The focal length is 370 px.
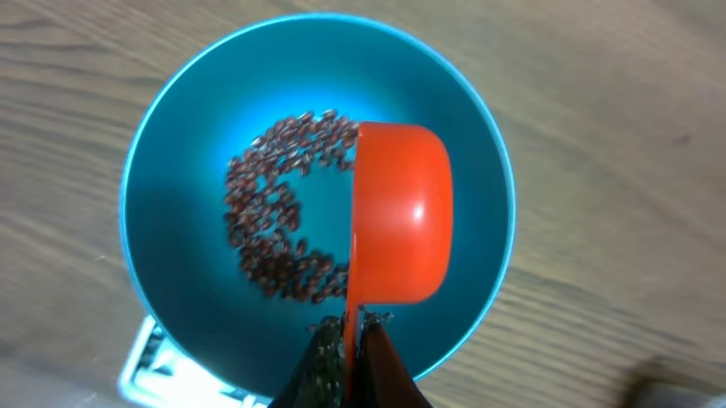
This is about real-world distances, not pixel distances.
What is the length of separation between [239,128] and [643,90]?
0.320m

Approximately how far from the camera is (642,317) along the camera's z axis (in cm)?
29.1

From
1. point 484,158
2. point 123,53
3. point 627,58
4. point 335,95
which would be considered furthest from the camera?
point 627,58

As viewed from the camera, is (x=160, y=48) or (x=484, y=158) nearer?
(x=484, y=158)

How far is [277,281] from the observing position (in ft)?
0.670

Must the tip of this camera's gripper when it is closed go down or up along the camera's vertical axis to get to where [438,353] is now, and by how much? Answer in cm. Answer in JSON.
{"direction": "down", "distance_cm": 3.2}

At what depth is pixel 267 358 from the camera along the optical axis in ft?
0.552

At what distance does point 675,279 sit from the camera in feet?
0.976

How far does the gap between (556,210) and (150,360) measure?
0.980ft

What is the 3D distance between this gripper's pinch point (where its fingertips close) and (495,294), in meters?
0.091

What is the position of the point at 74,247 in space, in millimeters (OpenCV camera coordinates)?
(-181, 29, 231)

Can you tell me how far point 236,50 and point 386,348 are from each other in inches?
5.33

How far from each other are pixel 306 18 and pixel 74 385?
25.8 centimetres

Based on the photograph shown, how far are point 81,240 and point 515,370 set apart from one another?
0.313 m

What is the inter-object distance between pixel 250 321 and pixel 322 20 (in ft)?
0.476

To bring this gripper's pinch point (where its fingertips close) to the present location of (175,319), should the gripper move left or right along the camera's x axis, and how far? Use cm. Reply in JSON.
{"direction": "left", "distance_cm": 7.6}

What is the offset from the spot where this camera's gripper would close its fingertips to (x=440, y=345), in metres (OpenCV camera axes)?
(0.036, 0.029, 0.070)

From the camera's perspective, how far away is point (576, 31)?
0.961ft

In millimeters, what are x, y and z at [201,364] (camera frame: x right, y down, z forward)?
(-63, 64, 145)

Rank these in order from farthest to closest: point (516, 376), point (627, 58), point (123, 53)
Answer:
point (627, 58) > point (516, 376) > point (123, 53)

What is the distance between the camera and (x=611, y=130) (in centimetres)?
29.4

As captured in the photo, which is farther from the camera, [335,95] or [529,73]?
[529,73]

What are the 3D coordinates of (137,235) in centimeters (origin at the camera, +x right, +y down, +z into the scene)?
(-8.9, 1.3, 14.7)

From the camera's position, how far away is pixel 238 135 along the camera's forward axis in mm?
198

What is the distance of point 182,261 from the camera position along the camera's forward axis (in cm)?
17.0

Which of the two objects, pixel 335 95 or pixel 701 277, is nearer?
pixel 335 95

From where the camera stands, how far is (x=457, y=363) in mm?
267
